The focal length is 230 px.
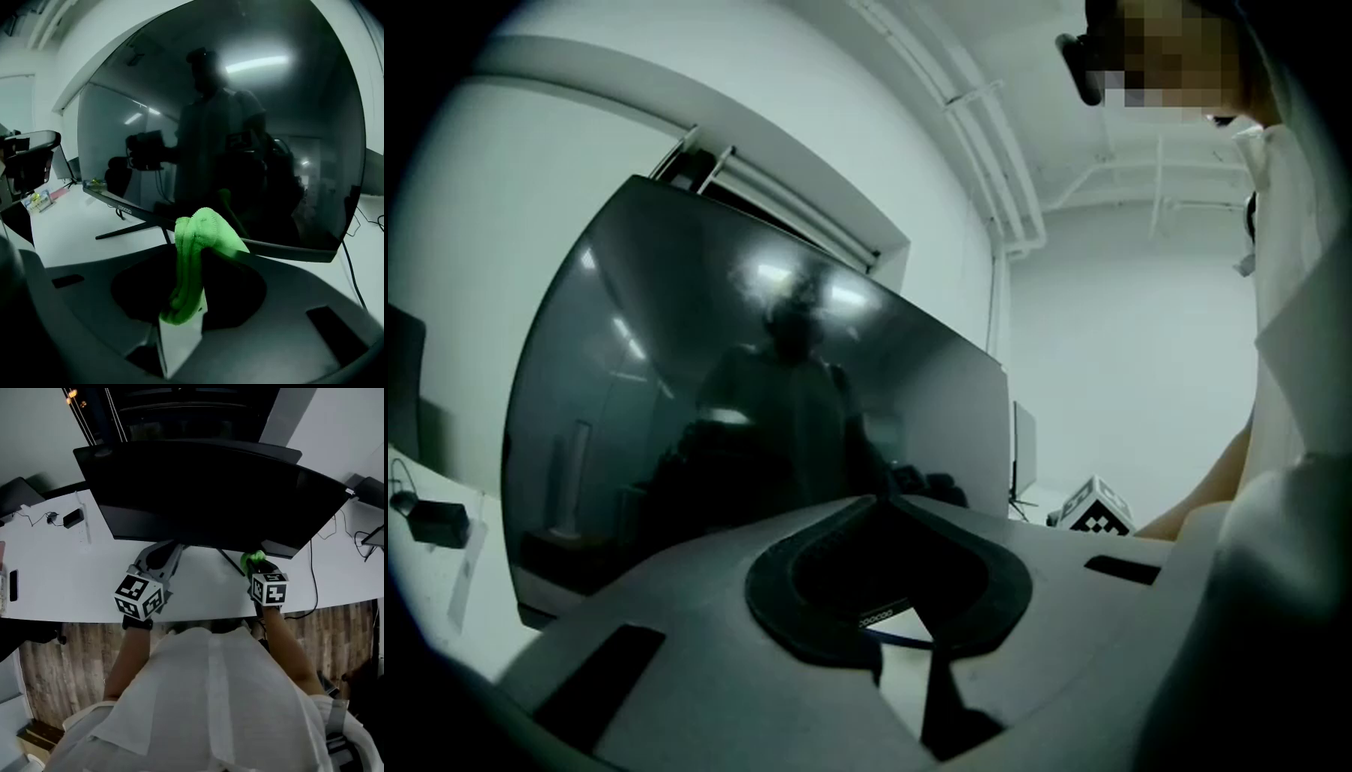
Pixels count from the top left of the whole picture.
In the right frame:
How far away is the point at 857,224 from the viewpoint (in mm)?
781

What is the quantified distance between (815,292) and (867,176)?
809mm

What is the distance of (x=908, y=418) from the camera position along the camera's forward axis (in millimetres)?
235

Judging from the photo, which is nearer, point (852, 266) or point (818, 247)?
point (818, 247)

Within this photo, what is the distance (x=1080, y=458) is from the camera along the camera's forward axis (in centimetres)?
124.9

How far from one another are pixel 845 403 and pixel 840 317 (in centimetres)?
8.4

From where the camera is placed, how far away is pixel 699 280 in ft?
0.431

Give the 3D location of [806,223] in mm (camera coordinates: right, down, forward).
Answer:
(-265, -599, 720)

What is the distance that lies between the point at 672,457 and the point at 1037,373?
2.029m

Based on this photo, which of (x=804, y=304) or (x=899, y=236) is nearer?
(x=804, y=304)

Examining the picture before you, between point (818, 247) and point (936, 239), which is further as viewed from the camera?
point (936, 239)

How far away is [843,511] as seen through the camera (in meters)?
0.090

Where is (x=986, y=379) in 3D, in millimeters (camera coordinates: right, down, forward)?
(189, -8, 373)

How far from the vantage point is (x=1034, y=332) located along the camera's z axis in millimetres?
1653

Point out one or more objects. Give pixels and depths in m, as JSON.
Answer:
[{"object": "screen", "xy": [765, 394], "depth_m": 0.139}]

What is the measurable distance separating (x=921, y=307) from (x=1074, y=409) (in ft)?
4.684

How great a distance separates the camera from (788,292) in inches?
6.75

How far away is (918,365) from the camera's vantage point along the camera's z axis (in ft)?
0.857
